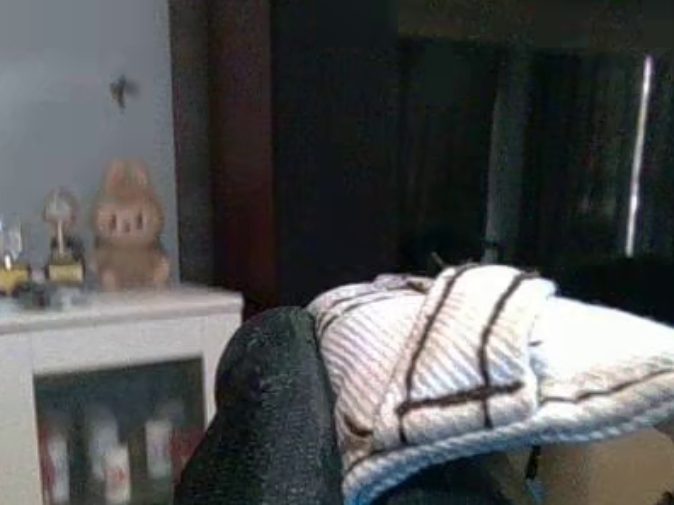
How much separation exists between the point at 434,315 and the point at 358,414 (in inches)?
0.50

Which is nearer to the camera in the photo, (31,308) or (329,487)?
(329,487)

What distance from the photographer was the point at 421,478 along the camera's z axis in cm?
6.4

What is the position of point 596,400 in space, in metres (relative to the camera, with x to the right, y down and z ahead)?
(0.022, 0.013, 0.062)

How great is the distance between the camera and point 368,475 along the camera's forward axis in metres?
0.064

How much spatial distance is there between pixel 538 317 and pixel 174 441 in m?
1.067

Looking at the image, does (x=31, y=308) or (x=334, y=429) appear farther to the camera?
(x=31, y=308)

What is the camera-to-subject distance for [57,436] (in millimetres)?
951

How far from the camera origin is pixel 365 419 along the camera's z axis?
0.066m

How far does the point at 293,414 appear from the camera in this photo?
65 mm

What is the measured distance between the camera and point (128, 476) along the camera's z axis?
3.403 ft

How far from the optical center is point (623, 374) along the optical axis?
0.209ft

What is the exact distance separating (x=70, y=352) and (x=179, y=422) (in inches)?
8.44

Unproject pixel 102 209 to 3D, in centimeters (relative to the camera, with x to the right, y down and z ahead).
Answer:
(-43.2, -7.8, 124.6)

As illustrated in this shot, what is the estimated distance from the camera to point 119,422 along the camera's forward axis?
1.017m

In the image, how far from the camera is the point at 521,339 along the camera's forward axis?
0.065 m

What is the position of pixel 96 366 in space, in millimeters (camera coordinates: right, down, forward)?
(-347, 163, 960)

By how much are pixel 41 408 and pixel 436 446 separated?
987 mm
